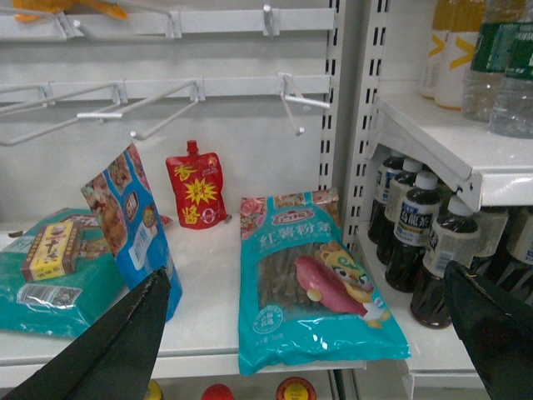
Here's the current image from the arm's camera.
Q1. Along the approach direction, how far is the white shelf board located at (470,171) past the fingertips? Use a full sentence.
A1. The gripper's remaining advance to be level with the white shelf board located at (470,171) is 20 centimeters.

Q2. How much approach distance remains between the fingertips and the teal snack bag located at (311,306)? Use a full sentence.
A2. In the gripper's forward direction, the gap from the tips to the teal snack bag located at (311,306) measures 23 centimeters.

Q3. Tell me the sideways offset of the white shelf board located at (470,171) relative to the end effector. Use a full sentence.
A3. Taken left-right from the claw, the white shelf board located at (470,171) is located 17 centimeters to the right.

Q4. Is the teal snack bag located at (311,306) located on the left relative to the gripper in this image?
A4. No.

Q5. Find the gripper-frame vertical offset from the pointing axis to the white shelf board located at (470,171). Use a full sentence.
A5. The up/down offset of the white shelf board located at (470,171) from the tool axis, in the end effector's frame, is 6 centimeters down.

